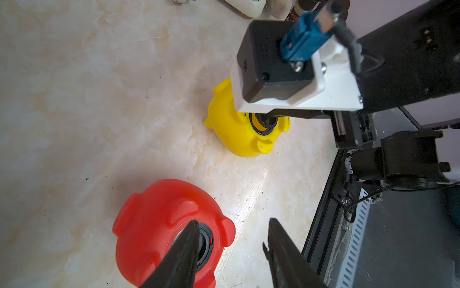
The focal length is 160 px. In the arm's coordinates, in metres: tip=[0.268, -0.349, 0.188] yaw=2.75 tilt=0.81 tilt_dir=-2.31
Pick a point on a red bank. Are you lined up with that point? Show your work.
Red bank: pixel (154, 224)
Going straight down, the gripper lands at: (205, 211)
Gap right in the image: about -0.048 m
Gap up in the image: about -0.008 m
Image right, in the arm's axes = (cos(yaw), sin(yaw)) = (cos(2.75), sin(2.75)) = (-0.924, 0.382)
Image up, in the arm's axes = (-sin(yaw), cos(yaw)) = (-0.382, -0.924)
Move = gap right * image right + gap up * image up = -0.048 * (-0.924, 0.382) + (-0.008) * (-0.382, -0.924) = (0.047, -0.011) m
Goal = tip + move = (0.268, -0.349) + (0.047, -0.011) = (0.315, -0.360) m
Length of the move = sqrt(0.047^2 + (-0.011)^2) = 0.048 m
Lined up (within 0.02 m)? 0.048 >= 0.02, so no
